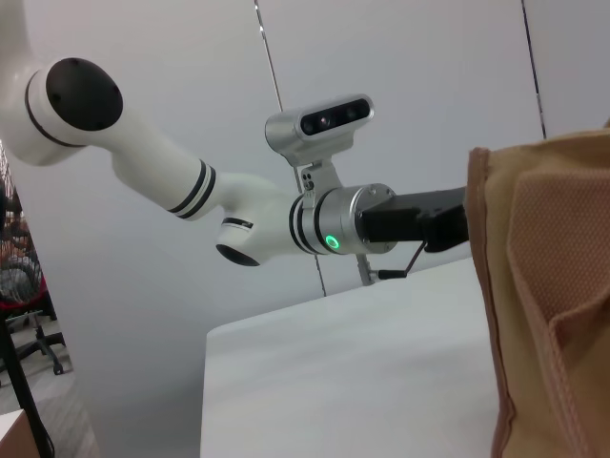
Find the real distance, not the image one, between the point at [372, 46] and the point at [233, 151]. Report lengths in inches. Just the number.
10.2

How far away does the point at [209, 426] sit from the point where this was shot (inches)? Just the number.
21.2

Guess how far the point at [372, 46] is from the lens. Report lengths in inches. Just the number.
34.0

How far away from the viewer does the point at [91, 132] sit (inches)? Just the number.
19.1

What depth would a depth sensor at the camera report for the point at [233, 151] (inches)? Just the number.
33.5

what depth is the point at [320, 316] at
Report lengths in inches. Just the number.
31.0

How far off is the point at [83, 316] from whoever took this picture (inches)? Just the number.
33.2

